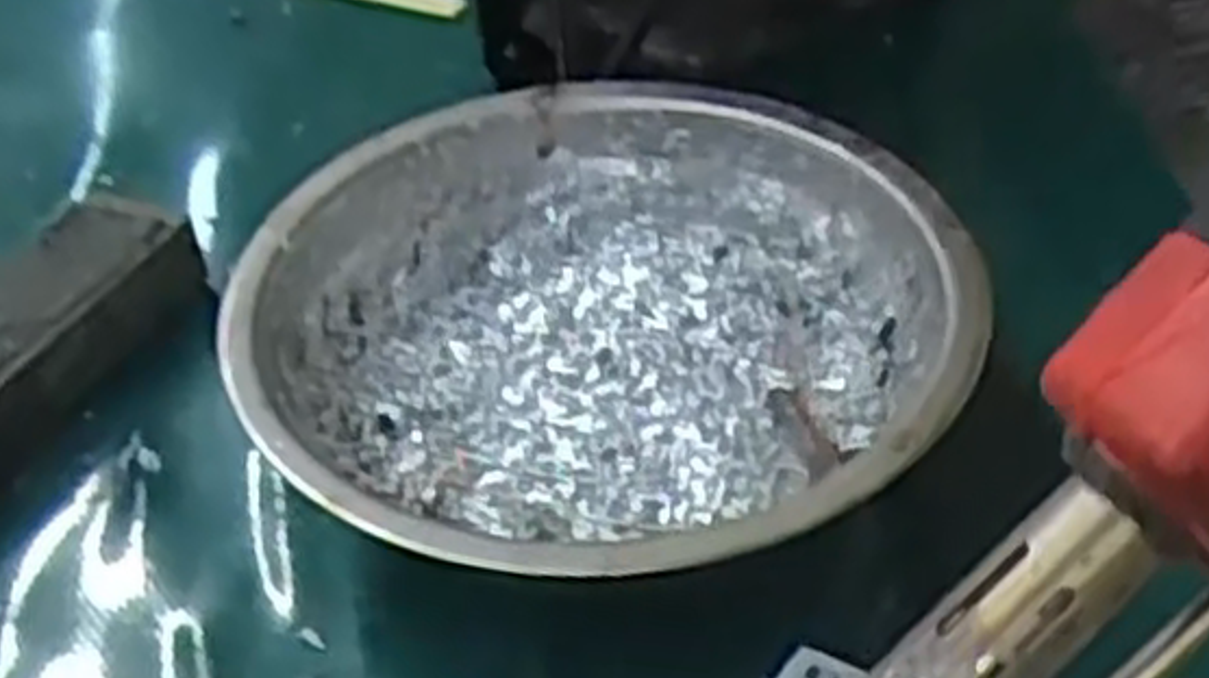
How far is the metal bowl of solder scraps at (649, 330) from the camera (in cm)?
30.1
